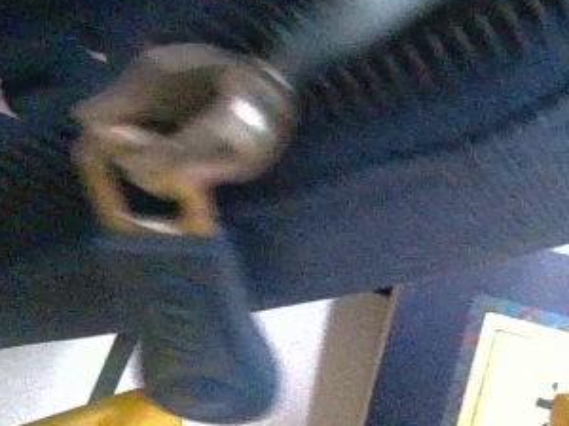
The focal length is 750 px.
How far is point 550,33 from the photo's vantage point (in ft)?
0.19

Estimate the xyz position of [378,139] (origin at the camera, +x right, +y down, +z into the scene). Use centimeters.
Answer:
(0.8, -0.6, 6.0)

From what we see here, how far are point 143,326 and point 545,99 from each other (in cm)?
4.0

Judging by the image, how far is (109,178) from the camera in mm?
60

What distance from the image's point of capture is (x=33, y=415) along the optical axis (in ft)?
0.46

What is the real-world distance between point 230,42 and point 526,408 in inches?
3.63

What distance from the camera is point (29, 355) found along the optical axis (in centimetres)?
14.3

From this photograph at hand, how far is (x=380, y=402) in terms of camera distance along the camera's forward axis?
0.416 feet

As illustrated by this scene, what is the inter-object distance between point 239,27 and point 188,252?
0.02 meters

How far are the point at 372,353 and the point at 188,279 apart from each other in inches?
3.16

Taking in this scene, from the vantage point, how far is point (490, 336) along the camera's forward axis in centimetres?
12.4

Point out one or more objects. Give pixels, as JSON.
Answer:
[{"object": "metal zip slider", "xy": [186, 127]}]

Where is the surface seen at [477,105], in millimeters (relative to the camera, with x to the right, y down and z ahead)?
(15, -9, 59)

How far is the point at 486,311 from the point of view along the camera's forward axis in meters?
0.12

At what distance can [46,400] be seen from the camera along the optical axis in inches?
5.56
